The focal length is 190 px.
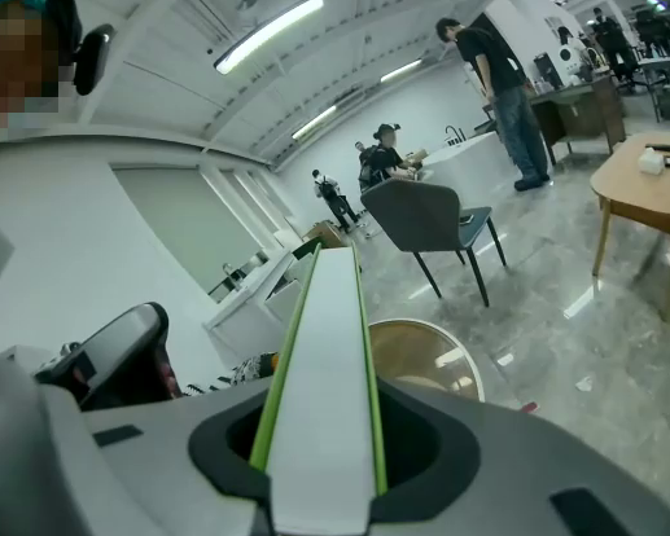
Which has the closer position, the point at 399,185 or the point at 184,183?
the point at 399,185

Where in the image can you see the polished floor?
(600, 332)

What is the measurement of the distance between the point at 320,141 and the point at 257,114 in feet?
6.96

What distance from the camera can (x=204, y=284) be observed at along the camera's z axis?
1.64 m

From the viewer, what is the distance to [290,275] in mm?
1712

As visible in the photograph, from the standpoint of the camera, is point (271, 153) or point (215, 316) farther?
point (271, 153)

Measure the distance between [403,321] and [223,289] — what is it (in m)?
1.81

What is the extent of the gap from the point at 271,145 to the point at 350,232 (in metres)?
2.71

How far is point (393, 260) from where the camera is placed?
2074mm

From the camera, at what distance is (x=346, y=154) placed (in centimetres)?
473.5

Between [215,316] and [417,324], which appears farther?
[215,316]

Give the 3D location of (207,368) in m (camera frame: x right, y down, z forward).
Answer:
(-0.828, 0.638, 1.046)

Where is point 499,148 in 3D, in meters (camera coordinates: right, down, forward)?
(1.898, -1.435, 1.679)

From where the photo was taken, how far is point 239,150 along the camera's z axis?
3.26 metres

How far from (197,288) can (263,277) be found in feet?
1.97

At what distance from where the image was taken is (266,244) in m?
2.90

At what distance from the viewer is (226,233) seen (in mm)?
2344

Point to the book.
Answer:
[322, 383]

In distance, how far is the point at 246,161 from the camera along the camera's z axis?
3.84 meters
